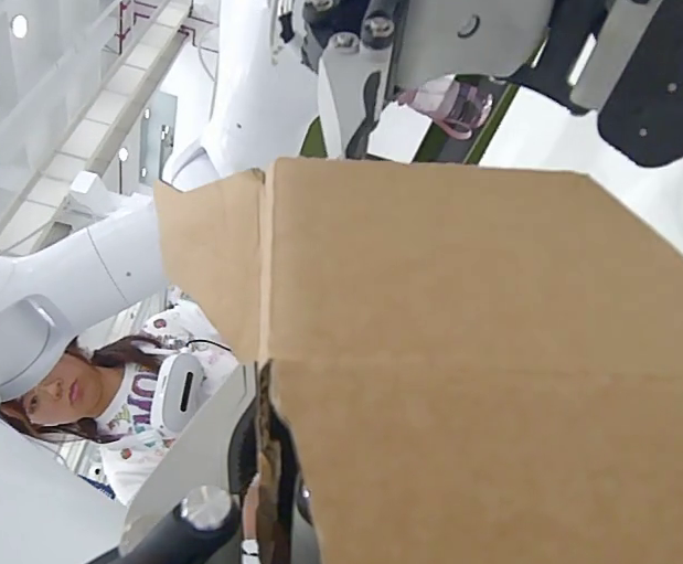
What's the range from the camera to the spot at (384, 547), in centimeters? 5.8 cm
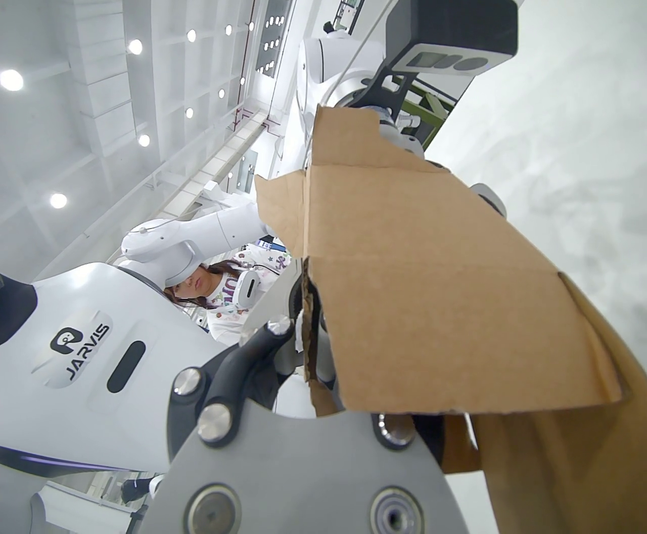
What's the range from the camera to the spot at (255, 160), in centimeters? 617.5 cm
